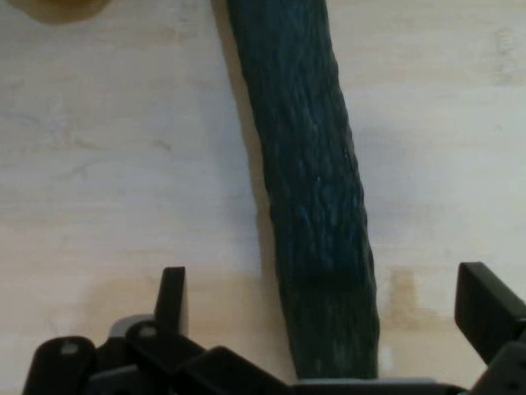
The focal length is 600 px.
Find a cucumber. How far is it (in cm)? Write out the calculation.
Position in the image: (306, 160)
Opposite edges: (263, 164), (353, 147)
Size in the image = sqrt((353 - 263)^2 + (164 - 147)^2) = 92 px
True size ≈ 3.1 cm
Distance = focal length * true size / size in the image = 600 * 3.1 / 92 = 20.2 cm
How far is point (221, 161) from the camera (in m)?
0.237
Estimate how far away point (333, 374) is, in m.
0.206
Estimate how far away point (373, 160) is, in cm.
23.3
